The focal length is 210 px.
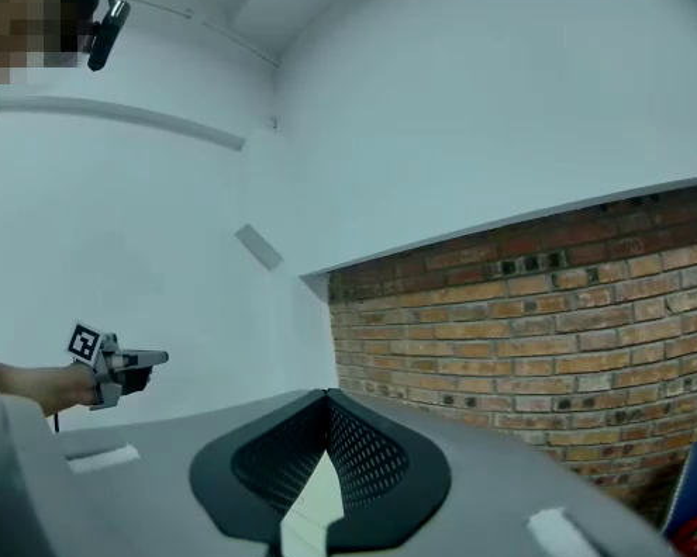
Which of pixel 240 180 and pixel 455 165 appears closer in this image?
pixel 455 165

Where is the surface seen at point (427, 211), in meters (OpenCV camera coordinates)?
(0.212, -0.180, 0.549)

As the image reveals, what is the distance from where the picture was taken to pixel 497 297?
21.92 inches

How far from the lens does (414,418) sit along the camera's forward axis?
66.9cm

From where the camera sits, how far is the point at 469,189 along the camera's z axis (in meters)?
0.476

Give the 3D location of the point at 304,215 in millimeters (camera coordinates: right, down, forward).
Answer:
(-181, -266, 868)

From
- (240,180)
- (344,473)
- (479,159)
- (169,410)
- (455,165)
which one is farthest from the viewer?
(240,180)

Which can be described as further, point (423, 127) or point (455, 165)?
point (423, 127)

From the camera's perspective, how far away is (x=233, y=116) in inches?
33.32

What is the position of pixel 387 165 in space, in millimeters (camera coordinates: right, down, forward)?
(125, -352, 620)

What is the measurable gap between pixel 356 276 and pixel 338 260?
6.62 inches

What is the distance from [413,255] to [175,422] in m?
1.040

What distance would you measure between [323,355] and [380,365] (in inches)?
10.81

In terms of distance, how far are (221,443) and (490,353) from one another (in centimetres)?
71.0

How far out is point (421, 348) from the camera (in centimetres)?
70.0

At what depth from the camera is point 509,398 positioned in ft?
1.652

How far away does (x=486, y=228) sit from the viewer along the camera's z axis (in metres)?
0.511

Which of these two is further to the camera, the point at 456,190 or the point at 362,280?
the point at 362,280

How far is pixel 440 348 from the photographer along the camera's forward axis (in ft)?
2.167

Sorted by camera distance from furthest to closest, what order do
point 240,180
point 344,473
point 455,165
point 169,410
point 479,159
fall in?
point 240,180 → point 169,410 → point 455,165 → point 479,159 → point 344,473

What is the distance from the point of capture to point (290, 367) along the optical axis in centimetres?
85.1

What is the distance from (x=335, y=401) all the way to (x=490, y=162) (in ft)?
1.975

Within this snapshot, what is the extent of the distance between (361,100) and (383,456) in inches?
37.79
